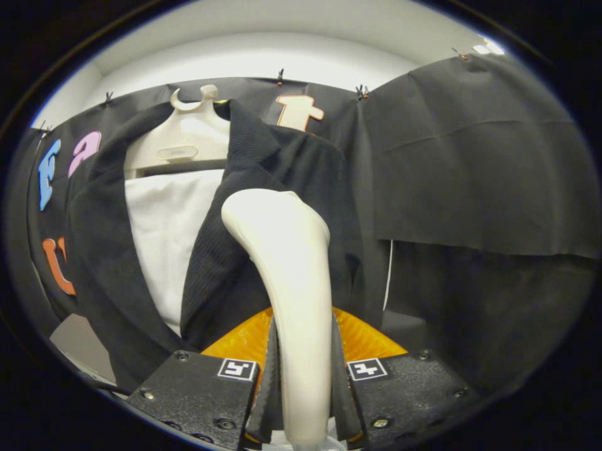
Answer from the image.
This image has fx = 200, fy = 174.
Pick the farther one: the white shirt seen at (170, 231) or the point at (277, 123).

The point at (277, 123).

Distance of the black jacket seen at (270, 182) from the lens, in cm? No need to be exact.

Roughly 18cm.

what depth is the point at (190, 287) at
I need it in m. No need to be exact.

Roughly 0.15m.

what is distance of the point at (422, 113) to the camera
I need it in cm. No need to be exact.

Roughly 45cm.

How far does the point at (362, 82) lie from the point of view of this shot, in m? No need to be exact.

Roughly 0.70m.

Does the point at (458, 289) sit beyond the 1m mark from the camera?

No.

